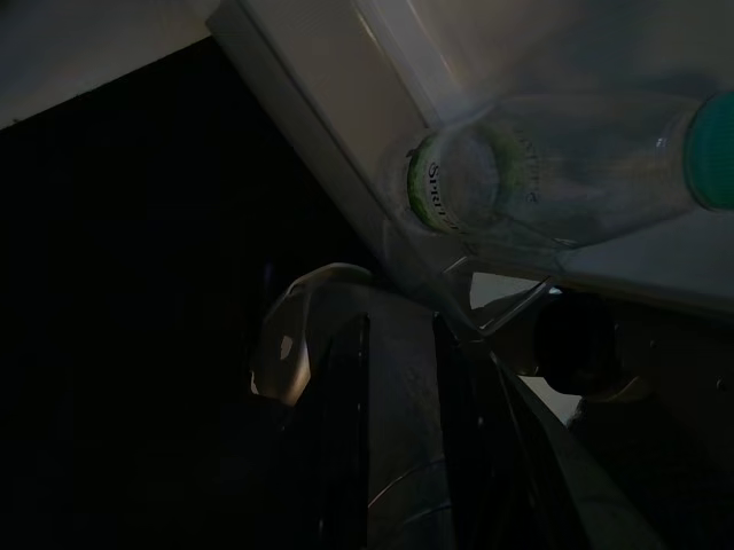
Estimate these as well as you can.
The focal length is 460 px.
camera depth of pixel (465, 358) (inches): 3
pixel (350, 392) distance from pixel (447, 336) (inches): 1
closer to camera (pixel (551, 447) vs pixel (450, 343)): pixel (551, 447)
